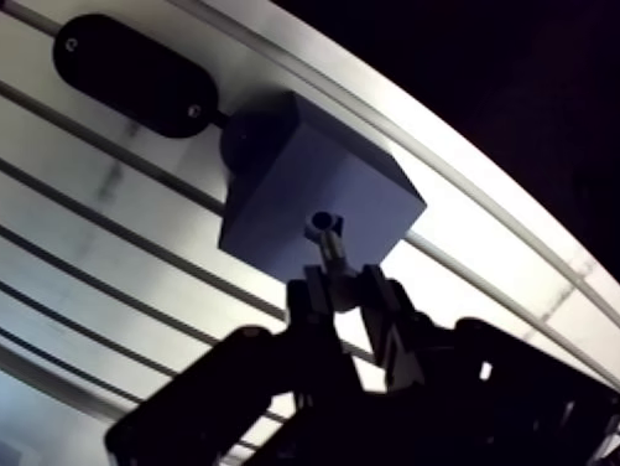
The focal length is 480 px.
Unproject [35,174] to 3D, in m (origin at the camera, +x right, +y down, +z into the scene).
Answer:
(-0.177, -0.039, 0.270)

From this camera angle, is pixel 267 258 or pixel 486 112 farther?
pixel 486 112

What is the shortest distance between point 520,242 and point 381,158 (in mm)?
145

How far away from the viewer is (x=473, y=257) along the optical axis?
1.073ft

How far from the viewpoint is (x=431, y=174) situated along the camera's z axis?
0.29 metres

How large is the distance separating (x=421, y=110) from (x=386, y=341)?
17.4cm

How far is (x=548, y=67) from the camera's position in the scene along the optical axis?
267 millimetres

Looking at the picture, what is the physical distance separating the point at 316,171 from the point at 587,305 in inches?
11.73

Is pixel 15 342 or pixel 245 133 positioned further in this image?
pixel 15 342

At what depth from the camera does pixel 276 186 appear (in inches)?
8.44

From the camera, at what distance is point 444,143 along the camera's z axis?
285 millimetres

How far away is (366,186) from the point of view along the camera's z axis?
219mm

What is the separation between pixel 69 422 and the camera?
369 mm

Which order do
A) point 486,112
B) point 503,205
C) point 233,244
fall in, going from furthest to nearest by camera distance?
1. point 503,205
2. point 486,112
3. point 233,244

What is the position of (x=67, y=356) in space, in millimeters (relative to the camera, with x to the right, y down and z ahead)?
(-198, 103, 346)

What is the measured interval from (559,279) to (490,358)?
0.27 metres

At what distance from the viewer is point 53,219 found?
0.29 metres

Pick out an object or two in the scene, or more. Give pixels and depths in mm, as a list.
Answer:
- grey block [281,186]: 215 mm
